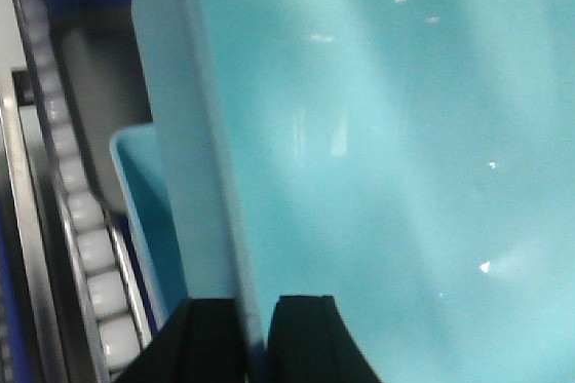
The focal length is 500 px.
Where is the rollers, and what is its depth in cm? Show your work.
Location: (97, 260)
Endpoints: (81, 255), (110, 246)
Span in pixels = √((110 − 81)² + (255 − 246)²) = 30 px
Actual span ≈ 2.3 cm
Distance from the camera = focal length × actual span ÷ span in pixels = 500 × 2.3 ÷ 30 = 38.3 cm
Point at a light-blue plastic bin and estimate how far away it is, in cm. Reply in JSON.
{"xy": [393, 167], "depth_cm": 23.3}
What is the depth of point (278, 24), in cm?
20.5
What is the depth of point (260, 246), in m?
0.192
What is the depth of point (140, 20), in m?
0.154
